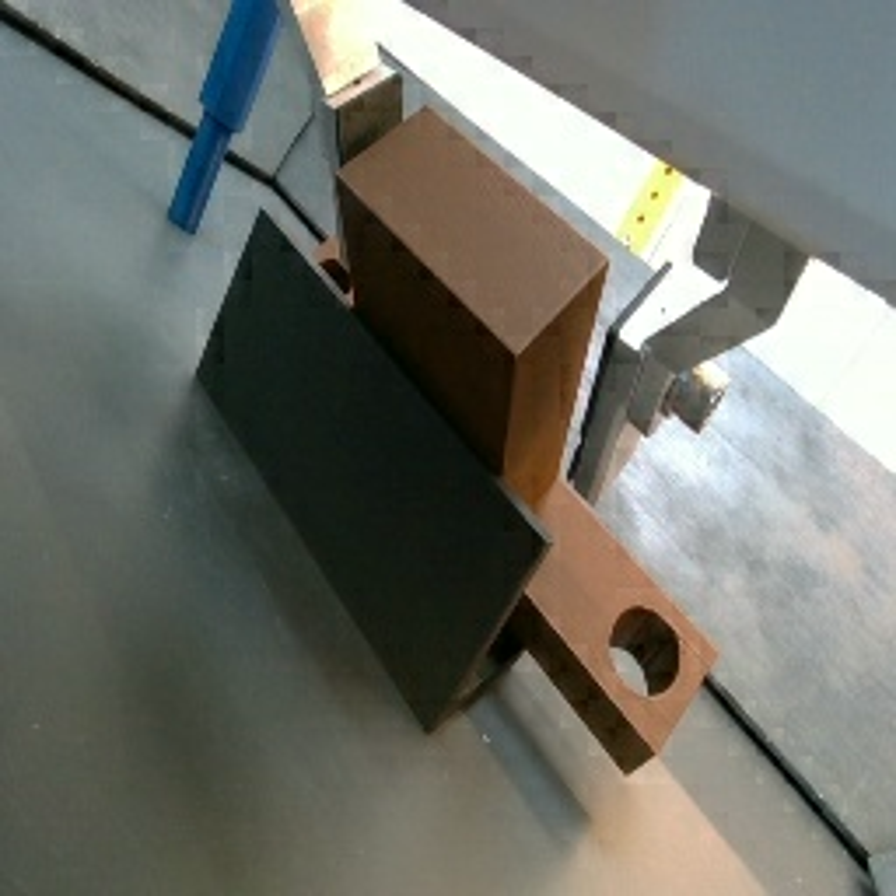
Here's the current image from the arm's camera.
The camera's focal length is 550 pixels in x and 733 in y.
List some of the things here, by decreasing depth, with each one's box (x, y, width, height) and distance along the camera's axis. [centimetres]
1. yellow perforated strip: [616, 161, 66, 95]; 51.2 cm
2. blue plastic rod: [168, 0, 116, 234]; 25.2 cm
3. black rectangular plate: [200, 214, 350, 514]; 13.9 cm

